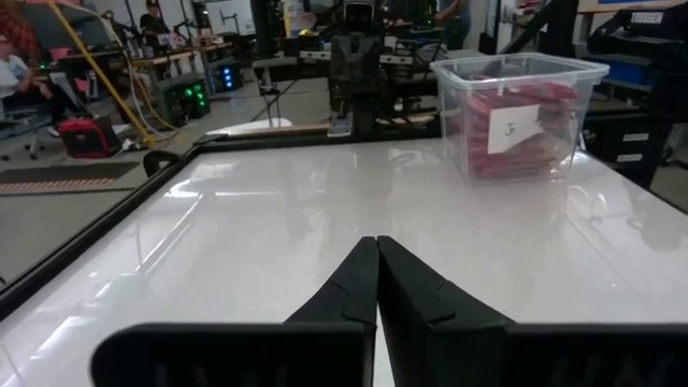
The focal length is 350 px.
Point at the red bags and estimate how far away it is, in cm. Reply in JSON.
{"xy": [548, 148], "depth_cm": 47.5}
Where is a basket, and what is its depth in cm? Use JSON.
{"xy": [520, 113], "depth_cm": 44.2}
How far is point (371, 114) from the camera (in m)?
0.71
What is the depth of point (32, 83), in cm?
404.4
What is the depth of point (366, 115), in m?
0.72
